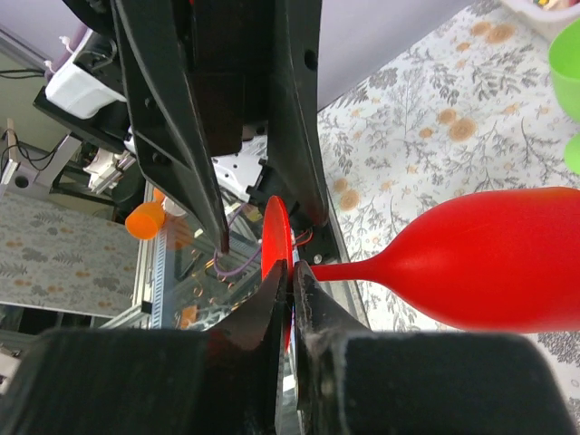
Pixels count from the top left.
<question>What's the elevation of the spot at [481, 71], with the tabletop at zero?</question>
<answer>~0.0 centimeters</answer>
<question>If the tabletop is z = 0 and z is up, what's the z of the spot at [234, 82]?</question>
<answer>~37.8 centimeters</answer>
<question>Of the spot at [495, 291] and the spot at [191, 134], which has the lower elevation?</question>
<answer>the spot at [495, 291]</answer>
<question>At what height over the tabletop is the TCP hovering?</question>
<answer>~34.8 centimeters</answer>
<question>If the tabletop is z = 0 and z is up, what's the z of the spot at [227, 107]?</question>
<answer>~37.1 centimeters</answer>
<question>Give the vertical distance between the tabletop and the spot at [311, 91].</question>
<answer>~36.1 centimeters</answer>
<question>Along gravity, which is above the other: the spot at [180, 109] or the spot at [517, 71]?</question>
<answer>the spot at [180, 109]</answer>
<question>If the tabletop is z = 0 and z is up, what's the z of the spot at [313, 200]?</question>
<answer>~34.1 centimeters</answer>
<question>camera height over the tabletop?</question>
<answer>~45.8 centimeters</answer>
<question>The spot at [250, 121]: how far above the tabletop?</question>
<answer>~35.4 centimeters</answer>
